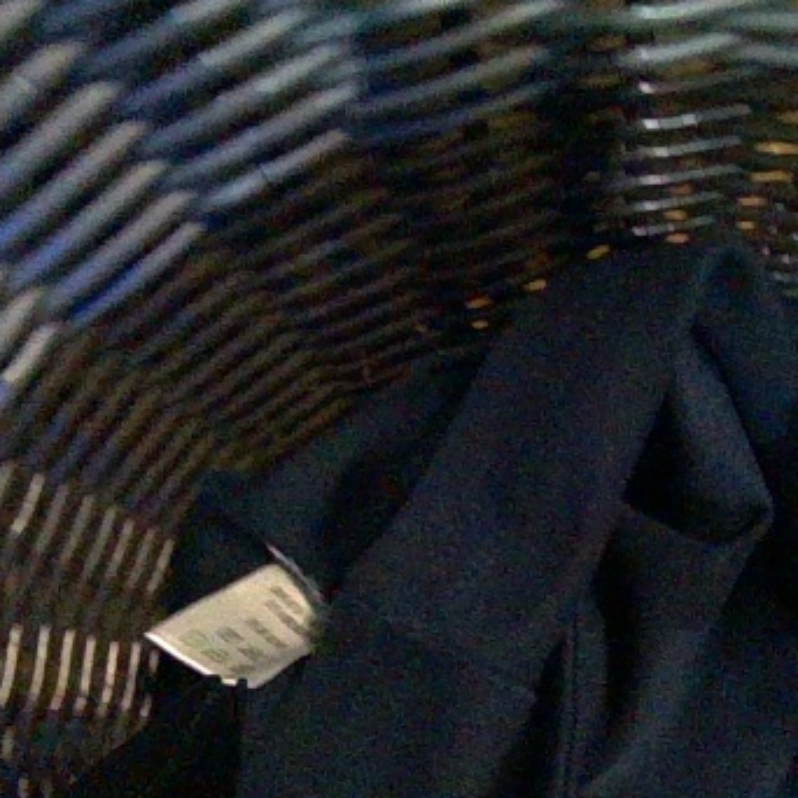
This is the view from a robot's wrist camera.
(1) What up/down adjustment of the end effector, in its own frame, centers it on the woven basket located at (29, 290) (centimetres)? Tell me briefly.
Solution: Move the gripper 2.2 cm up.
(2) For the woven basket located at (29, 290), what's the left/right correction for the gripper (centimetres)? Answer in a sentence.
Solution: Centering the tool tip on the woven basket located at (29, 290) calls for a sideways translation of 8.7 cm to the left.
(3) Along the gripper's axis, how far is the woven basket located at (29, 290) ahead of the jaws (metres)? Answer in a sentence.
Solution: The axial distance from the jaws to the woven basket located at (29, 290) is 0.069 m.
